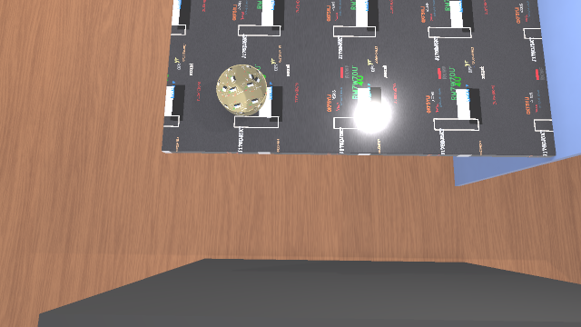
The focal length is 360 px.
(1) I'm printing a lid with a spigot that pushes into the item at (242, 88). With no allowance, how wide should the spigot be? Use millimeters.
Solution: 134
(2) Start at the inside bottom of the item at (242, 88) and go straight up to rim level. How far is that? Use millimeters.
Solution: 73
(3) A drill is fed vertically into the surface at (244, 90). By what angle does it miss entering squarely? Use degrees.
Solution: 0
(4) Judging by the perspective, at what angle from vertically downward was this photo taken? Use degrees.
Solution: 10
